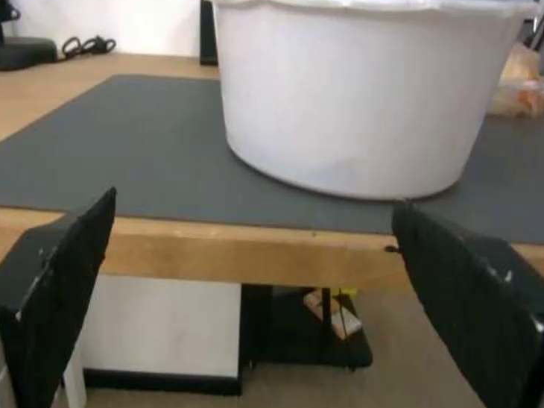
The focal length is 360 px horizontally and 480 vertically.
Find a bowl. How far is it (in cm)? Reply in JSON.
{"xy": [359, 92], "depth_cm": 20.6}
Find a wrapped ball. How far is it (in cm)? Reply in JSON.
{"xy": [521, 83], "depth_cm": 41.8}
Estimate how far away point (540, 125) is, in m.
0.42
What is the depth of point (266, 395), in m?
1.12
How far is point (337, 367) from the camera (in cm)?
120.4
